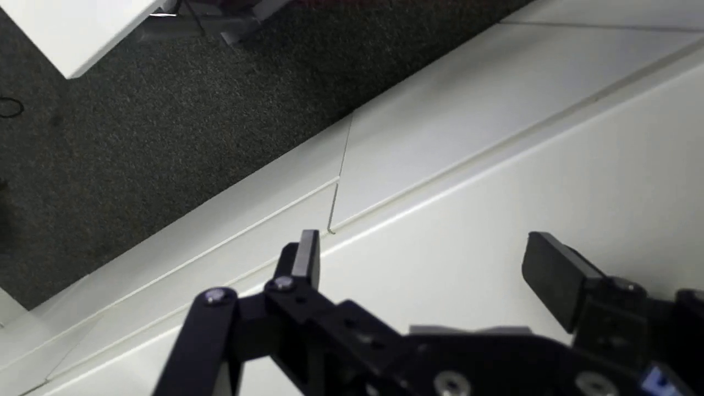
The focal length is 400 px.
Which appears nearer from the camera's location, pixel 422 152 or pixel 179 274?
pixel 422 152

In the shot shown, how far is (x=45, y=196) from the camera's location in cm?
140.8

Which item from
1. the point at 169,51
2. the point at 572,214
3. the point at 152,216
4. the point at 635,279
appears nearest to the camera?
the point at 572,214

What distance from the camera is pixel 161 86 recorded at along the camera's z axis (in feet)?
4.037

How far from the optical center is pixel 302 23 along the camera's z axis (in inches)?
44.74

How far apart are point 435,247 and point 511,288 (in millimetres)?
103

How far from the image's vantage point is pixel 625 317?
10.0 cm

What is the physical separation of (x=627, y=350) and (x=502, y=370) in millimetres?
27

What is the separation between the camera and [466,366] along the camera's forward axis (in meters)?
0.088

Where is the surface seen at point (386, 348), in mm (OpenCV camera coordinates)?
(7, 32, 87)

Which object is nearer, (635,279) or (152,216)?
(635,279)

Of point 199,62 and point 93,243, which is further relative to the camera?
point 93,243

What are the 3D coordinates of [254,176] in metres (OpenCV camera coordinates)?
(-0.287, -0.068, 1.163)

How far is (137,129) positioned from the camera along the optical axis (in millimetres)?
1290

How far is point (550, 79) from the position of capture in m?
0.499

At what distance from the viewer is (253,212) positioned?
2.603 feet

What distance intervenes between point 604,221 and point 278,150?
1031 mm

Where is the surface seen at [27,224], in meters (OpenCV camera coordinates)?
(-1.180, 0.088, 1.462)

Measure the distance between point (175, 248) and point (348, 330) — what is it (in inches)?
37.81

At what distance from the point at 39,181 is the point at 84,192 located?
154mm

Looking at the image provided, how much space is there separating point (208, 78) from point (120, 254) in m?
0.765

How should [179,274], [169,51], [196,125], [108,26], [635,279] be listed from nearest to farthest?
[635,279]
[108,26]
[179,274]
[169,51]
[196,125]

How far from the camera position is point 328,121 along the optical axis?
1247 millimetres
